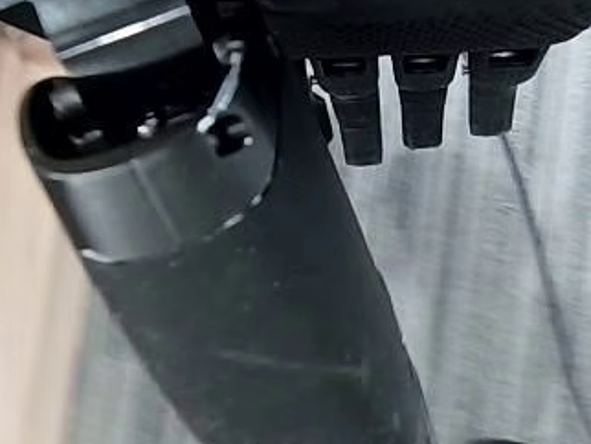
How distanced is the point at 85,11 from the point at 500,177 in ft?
1.751

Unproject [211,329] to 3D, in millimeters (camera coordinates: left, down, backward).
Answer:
(12, 15, -83)

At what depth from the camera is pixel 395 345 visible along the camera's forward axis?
103 millimetres

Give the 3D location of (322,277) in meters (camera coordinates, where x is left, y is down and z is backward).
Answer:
(-0.004, 0.008, -0.085)

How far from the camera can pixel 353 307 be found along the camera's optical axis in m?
0.092

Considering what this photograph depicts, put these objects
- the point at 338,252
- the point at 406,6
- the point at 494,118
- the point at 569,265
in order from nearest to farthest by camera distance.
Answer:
the point at 406,6 < the point at 338,252 < the point at 494,118 < the point at 569,265

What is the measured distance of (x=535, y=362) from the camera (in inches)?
20.67

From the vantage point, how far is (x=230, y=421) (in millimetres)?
95

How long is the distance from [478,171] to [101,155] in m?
0.527

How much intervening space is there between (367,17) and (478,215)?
51.7 cm

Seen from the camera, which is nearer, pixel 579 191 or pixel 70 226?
pixel 70 226

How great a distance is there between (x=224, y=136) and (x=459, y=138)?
20.73 inches

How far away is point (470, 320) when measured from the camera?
21.46 inches

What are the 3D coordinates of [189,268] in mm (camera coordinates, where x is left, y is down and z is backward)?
(14, 6, -76)

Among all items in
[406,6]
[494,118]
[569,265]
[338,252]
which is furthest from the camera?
[569,265]

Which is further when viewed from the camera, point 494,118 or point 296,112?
point 494,118

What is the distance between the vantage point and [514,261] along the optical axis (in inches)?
21.08

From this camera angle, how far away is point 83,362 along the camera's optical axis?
0.656m

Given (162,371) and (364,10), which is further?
(162,371)

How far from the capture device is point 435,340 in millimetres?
554

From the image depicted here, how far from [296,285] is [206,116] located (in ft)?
0.094

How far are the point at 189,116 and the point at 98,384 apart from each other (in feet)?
2.110

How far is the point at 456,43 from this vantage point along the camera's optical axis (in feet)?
0.230
